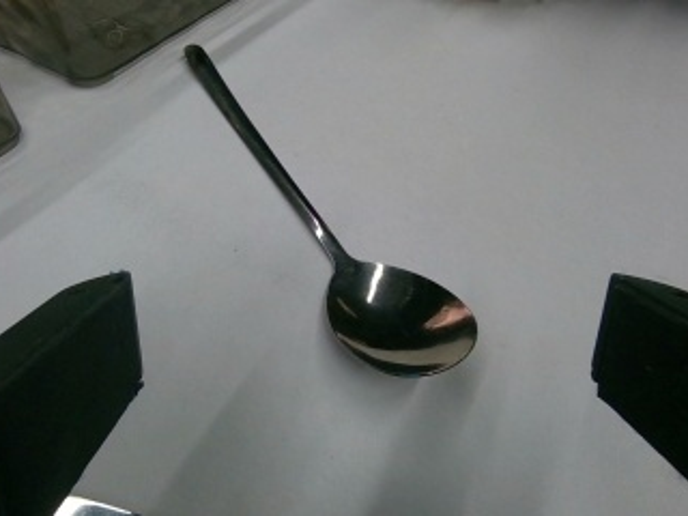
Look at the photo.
<question>Compute the depth of the spot at <553, 226> in camera coordinates. Answer in centimetres. Round it. Format: JSON</question>
<answer>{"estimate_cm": 18}</answer>
<question>Give an estimate of the distance between the spot at <323, 482> and the spot at <426, 44>. Answer in centimetres. Round it. Format: JSON</question>
<answer>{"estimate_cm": 22}</answer>
<question>From the camera, how far is the spot at <394, 134>? Answer in centimetres. Round it. Format: JSON</question>
<answer>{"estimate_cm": 20}</answer>
<question>Estimate how far from the lens the spot at <360, 177> is. Answer in centimetres. Round it. Format: JSON</question>
<answer>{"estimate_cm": 18}</answer>
<question>Report the depth value at the spot at <323, 482>. Answer in centimetres. Round it. Format: JSON</question>
<answer>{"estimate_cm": 12}</answer>
<question>Which is closer to where the photo was taken from, the spot at <560, 233> or the spot at <637, 80>? Format: JSON</question>
<answer>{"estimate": "spot at <560, 233>"}</answer>
